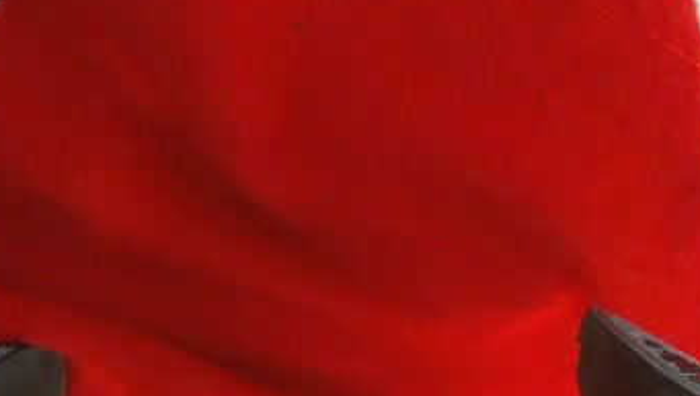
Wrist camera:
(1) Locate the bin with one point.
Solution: no bin in this image
